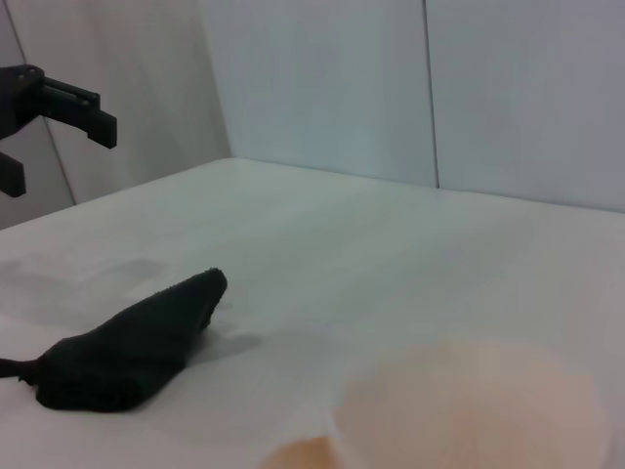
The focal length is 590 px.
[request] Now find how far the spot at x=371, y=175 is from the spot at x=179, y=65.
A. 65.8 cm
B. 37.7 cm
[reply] A. 65.8 cm
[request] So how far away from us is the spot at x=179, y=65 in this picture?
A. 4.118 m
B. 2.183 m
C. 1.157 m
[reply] C. 1.157 m
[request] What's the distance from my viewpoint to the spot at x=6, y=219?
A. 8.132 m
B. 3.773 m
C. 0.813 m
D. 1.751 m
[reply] D. 1.751 m
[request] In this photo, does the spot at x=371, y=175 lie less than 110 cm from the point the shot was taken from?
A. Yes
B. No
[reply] A. Yes
